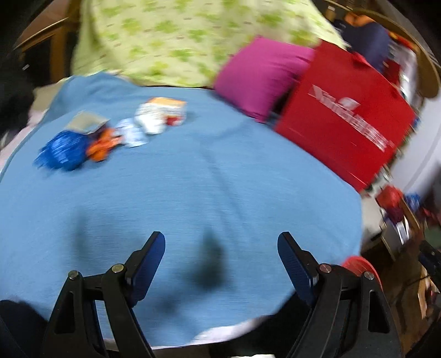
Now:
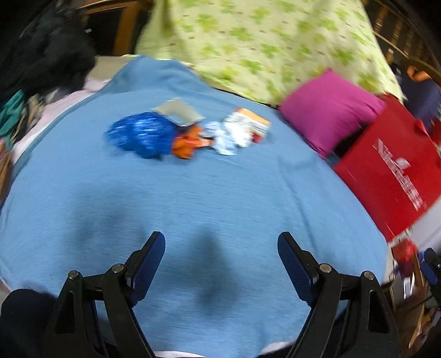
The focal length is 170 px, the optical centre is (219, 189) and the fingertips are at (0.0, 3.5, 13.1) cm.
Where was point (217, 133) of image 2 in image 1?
[126, 129]
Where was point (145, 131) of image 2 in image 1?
[59, 148]
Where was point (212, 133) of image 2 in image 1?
[122, 130]
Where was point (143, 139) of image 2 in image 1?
[59, 156]
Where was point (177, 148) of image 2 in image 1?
[92, 154]
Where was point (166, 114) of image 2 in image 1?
[75, 127]
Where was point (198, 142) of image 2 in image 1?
[109, 143]
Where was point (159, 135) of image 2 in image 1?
[70, 148]
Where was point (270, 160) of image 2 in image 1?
[186, 138]
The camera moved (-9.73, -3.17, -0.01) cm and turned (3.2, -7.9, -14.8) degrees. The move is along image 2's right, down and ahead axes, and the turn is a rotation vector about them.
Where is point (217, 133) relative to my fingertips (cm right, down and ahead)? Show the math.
Match in image 1: (126, 129)
Lens distortion: too large to triangulate
Depth by eye ≈ 28.9 cm
Right of the camera ≈ -0.4 cm
Down from the camera ≈ -9.9 cm
Offset = (right, down, depth) - fingertips = (-0.4, -9.9, 28.9) - (0.0, 3.5, 13.1) = (-0.4, -13.4, 15.8) cm
Between the fingers? no
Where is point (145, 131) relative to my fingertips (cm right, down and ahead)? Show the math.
Match in image 1: (59, 148)
Lens distortion: too large to triangulate
Depth by eye ≈ 19.8 cm
Right of the camera ≈ -9.7 cm
Down from the camera ≈ -7.7 cm
Offset = (right, down, depth) - fingertips = (-9.7, -7.7, 19.8) - (0.0, 3.5, 13.1) = (-9.7, -11.2, 6.7) cm
Between the fingers? no
